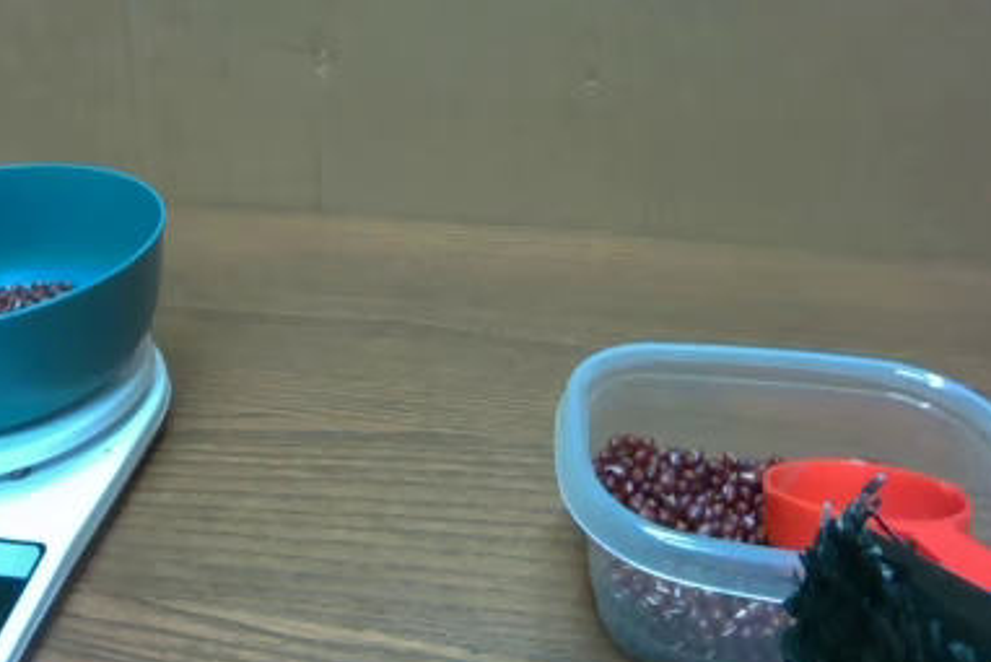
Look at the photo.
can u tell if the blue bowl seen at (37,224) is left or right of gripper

left

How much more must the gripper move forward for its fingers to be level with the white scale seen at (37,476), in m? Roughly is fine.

0.20m

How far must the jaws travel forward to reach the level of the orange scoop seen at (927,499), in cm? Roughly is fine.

16cm

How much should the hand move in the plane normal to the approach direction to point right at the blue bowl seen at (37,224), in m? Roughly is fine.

left 0.19m, down 0.10m

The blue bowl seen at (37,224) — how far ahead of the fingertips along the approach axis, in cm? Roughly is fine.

34cm

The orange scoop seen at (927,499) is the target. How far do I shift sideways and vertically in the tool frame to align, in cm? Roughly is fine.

right 18cm, down 13cm

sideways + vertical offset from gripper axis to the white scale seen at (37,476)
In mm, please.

left 148mm, down 155mm

